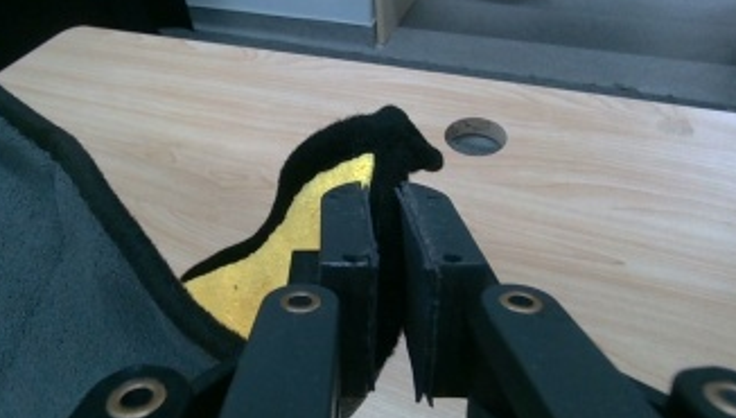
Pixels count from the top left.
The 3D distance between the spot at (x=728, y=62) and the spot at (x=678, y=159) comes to 1.36 metres.
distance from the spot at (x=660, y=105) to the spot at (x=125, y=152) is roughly 0.46 metres
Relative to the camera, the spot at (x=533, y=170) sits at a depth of 0.38 metres.
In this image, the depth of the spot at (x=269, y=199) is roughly 0.37 metres.
